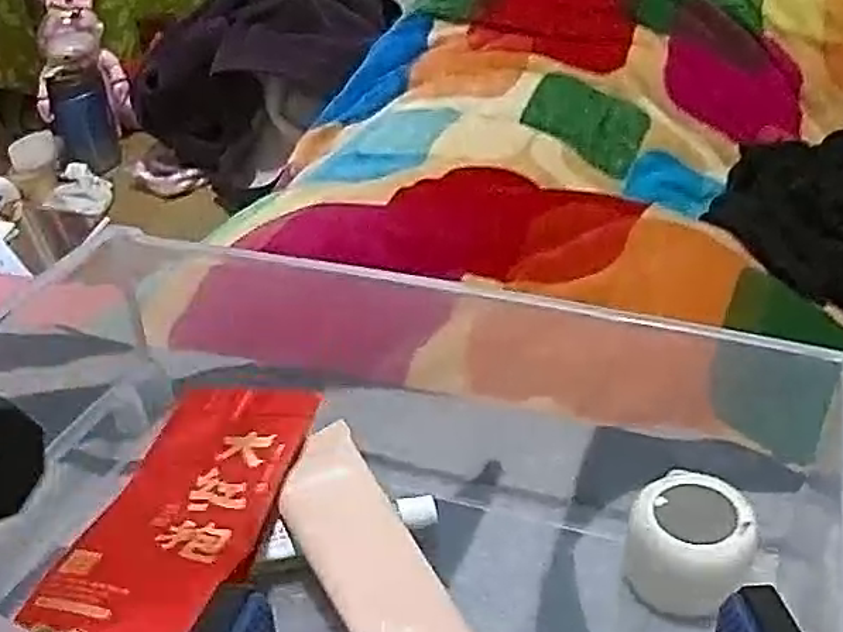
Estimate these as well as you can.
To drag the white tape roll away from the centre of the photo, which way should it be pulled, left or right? right
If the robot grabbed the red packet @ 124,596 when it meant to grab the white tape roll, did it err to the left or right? left
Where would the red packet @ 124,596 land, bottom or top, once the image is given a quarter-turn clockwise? top
